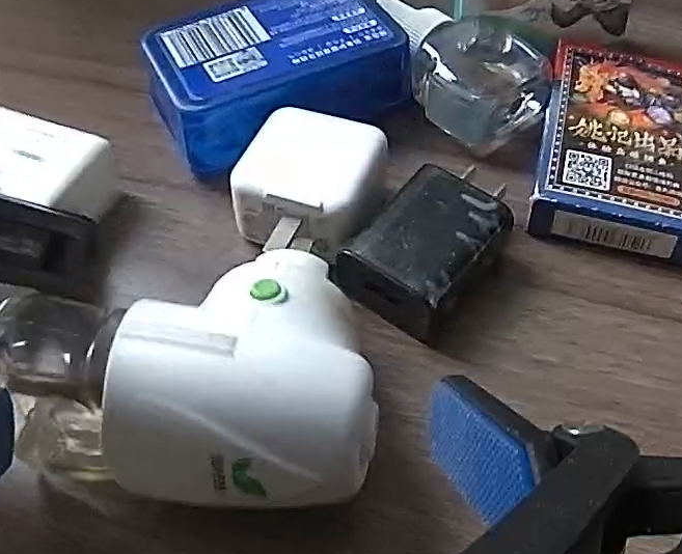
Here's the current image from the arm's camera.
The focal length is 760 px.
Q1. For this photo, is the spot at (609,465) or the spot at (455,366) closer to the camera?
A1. The spot at (609,465)

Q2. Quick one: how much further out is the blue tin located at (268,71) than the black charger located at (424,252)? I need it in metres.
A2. ~0.035 metres

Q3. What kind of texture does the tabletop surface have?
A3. Wood grain

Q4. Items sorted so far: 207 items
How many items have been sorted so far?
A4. So far, 207 items have been sorted.

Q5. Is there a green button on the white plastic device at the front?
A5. Yes, there is.

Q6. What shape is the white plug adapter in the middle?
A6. It is roughly a cube with rounded corners and edges.

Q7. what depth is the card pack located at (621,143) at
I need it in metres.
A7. ~0.247 metres

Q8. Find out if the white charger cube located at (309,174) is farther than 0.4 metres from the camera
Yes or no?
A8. No

